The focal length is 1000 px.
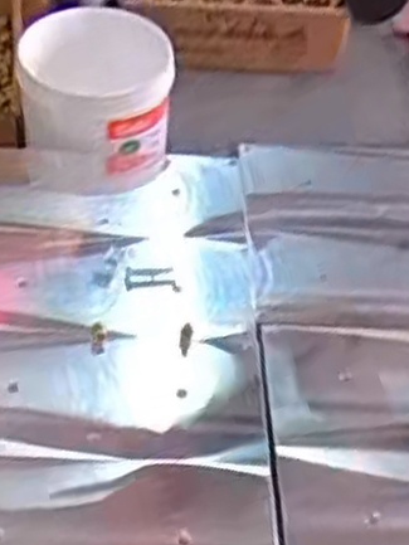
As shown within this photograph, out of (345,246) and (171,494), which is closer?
(171,494)

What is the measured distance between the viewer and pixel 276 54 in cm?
76.1

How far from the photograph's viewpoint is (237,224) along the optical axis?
1.821ft

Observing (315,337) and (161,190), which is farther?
(161,190)

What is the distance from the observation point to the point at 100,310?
512mm

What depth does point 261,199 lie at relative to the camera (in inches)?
22.32

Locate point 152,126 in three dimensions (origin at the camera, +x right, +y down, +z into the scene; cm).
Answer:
(-3.1, -8.8, 60.9)

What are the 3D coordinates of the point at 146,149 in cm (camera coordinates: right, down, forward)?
(-3.6, -7.5, 61.6)

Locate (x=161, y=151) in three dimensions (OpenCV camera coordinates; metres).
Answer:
(-0.027, -0.075, 0.625)

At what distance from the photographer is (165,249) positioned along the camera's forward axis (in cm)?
53.8

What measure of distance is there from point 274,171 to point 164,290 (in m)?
0.115

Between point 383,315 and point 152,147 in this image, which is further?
point 152,147

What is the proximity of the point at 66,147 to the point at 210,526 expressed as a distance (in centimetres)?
25.9

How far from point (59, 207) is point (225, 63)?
23.4 centimetres

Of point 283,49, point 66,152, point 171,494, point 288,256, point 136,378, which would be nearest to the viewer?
point 171,494

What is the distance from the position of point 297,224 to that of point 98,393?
0.509ft

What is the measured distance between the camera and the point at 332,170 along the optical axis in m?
0.598

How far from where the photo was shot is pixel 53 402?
0.480 meters

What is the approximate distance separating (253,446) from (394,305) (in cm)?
12.3

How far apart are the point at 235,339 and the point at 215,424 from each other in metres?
0.048

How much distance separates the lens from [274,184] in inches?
22.85

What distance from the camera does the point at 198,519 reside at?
1.466 ft

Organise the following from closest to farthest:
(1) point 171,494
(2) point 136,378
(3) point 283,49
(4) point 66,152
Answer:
(1) point 171,494 → (2) point 136,378 → (4) point 66,152 → (3) point 283,49
